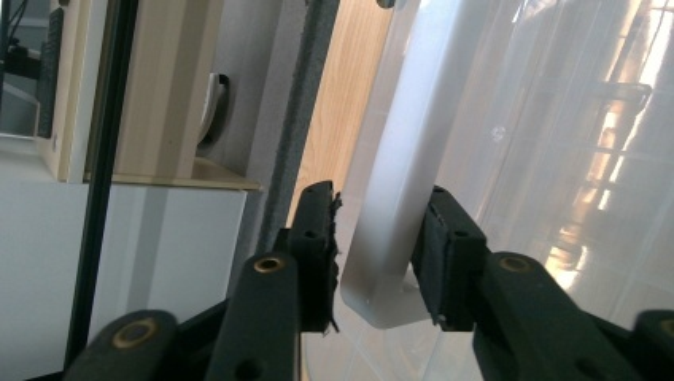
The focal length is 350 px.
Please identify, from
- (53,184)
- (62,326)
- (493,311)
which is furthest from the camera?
(62,326)

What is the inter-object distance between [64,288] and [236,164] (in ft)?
2.719

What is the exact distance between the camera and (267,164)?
4.961ft

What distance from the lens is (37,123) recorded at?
1278mm

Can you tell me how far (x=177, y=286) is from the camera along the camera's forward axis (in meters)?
1.390

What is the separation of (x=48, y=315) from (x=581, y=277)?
146.5 centimetres

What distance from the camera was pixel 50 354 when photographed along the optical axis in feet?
3.795

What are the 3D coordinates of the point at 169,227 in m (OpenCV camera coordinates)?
(-0.634, 0.148, 1.305)

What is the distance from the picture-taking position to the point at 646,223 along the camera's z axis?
231 millimetres

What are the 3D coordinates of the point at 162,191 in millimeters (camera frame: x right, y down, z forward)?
(-632, 8, 1254)

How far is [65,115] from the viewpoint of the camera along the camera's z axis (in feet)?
3.371

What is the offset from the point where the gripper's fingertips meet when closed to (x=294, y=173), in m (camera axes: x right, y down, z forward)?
(-0.176, -0.068, 1.276)

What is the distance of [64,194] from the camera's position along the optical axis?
3.485 ft

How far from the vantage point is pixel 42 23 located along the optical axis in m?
1.358

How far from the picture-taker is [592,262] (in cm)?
25.0

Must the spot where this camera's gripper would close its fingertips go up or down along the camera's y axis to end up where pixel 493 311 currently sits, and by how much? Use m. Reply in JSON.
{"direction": "down", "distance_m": 0.017}

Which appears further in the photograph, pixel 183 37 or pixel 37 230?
pixel 183 37

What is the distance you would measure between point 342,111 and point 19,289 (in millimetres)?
1227

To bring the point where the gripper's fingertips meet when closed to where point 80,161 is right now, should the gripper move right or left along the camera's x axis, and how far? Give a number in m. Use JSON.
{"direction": "left", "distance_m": 0.805}

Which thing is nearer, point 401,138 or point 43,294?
point 401,138

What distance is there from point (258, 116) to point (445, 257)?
159.0 centimetres

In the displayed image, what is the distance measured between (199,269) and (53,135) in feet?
2.299

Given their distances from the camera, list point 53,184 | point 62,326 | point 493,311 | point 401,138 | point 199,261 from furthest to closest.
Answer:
point 199,261
point 62,326
point 53,184
point 401,138
point 493,311

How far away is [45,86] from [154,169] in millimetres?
473

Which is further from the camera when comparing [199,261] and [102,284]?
[199,261]

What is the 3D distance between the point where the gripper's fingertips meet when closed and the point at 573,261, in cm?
23.2

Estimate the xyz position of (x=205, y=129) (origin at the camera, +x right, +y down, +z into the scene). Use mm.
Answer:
(-664, -305, 1755)
